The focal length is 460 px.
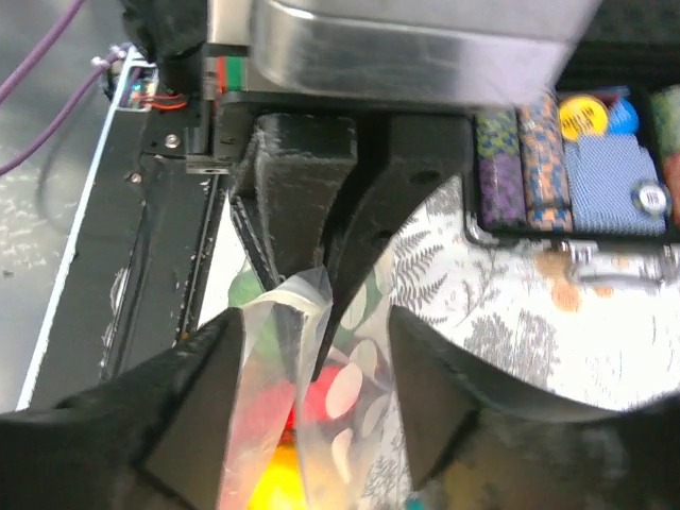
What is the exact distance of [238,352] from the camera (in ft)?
0.45

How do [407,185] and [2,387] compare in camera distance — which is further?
[2,387]

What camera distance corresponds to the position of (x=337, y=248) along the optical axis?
5.75 inches

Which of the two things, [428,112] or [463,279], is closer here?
[428,112]

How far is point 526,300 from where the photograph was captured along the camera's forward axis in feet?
1.48

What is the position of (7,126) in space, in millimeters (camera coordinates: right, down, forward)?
(-364, -140, 483)

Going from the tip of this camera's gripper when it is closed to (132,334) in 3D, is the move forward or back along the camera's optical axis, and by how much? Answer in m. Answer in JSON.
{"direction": "forward", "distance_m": 0.271}

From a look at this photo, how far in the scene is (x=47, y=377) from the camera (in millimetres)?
402

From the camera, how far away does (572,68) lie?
1.647 ft

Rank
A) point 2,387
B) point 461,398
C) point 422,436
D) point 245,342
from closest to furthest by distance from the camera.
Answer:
point 461,398 → point 422,436 → point 245,342 → point 2,387

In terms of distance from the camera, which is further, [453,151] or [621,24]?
[621,24]

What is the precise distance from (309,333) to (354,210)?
0.148ft

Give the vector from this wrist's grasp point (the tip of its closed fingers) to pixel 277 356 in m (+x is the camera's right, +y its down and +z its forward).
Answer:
(-0.012, 0.013, 0.001)

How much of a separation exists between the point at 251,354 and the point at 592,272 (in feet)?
1.37

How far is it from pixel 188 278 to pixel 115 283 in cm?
7.0

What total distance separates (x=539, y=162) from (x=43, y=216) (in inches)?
19.50

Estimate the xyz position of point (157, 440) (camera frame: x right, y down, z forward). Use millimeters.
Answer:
(-29, 30, 72)

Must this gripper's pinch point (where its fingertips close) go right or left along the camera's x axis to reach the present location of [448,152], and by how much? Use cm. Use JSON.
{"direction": "right", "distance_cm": 3.5}

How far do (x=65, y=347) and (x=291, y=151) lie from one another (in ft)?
1.34

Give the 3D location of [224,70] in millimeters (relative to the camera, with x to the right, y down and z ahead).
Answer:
(-26, -41, 101)

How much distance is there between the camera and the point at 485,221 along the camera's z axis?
1.431 feet

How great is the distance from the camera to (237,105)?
0.10 metres

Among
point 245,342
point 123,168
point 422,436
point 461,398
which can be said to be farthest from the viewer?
point 123,168

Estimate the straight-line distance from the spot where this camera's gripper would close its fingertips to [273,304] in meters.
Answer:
0.01

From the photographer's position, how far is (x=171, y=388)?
0.08m

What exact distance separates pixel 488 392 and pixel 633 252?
449 millimetres

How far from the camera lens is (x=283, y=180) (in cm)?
11.0
